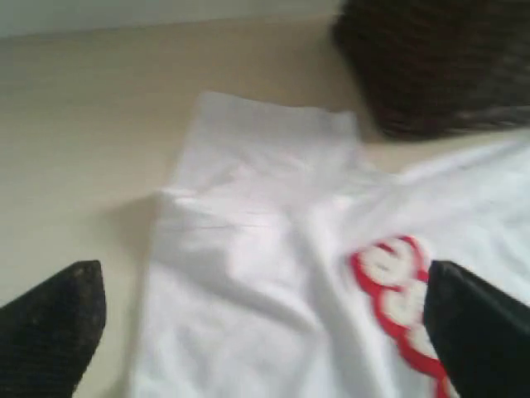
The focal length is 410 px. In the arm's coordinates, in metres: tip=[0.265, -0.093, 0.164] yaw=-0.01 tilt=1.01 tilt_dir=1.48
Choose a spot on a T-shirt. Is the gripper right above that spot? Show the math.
T-shirt: pixel (248, 249)
Going straight down, the gripper lands: below the picture
Offset right in the picture ≈ 0.012 m
Offset up in the picture ≈ 0.110 m
Picture right, in the arm's axes = (cos(yaw), sin(yaw)) = (cos(-0.01), sin(-0.01)) = (1.000, -0.010)
Picture up, in the arm's axes = (-sin(yaw), cos(yaw)) = (0.010, 1.000)
Move = offset right × picture right + offset up × picture up = 0.012 × (1.000, -0.010) + 0.110 × (0.010, 1.000) = (0.013, 0.110) m
Target = tip + move = (0.265, -0.093) + (0.013, 0.110) = (0.278, 0.017) m
Length of the move = √(0.013² + 0.110²) = 0.111 m
Lined up (within 0.02 m)? 0.111 ≥ 0.02, so no
